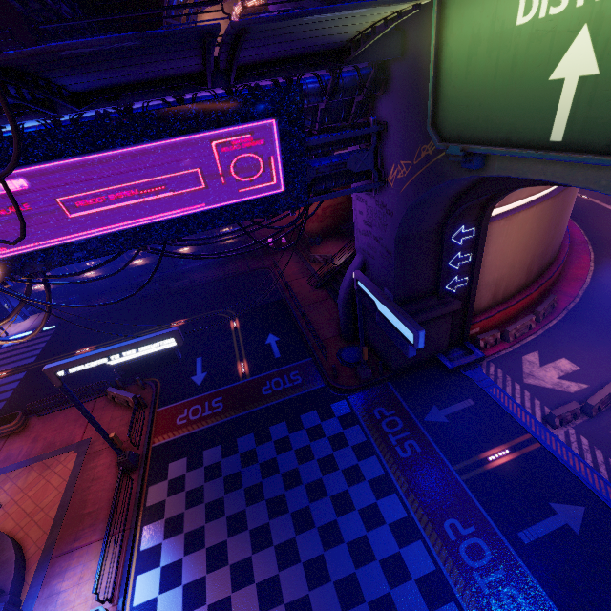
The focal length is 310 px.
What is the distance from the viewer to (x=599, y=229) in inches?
1163

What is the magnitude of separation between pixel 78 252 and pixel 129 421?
1193cm

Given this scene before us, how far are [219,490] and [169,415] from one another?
20.8 ft

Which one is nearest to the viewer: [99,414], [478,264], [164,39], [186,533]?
[164,39]

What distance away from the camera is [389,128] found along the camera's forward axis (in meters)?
12.2

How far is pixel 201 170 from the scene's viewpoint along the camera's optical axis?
34.6ft

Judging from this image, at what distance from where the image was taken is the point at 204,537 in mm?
12984

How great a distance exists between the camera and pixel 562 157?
585 centimetres

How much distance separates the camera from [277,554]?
39.6 ft

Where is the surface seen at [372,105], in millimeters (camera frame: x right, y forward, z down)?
(2787, 12648, -8281)

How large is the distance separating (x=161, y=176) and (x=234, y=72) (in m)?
4.12

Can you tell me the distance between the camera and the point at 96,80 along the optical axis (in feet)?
25.6

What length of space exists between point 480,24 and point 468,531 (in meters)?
15.9

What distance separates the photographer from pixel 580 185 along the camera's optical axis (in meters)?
6.39

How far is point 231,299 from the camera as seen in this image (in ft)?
97.0

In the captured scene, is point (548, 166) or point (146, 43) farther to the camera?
point (548, 166)

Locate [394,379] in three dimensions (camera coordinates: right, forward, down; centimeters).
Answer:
(536, 1834, 444)

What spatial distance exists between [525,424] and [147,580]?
58.4 ft

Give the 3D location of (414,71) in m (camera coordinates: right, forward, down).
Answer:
(3.57, 9.98, -7.66)

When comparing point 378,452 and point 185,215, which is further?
point 378,452

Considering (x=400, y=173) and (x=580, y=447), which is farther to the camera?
(x=580, y=447)

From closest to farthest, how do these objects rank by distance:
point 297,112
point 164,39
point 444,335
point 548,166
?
point 164,39, point 548,166, point 297,112, point 444,335

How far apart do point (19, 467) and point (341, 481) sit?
17956 mm
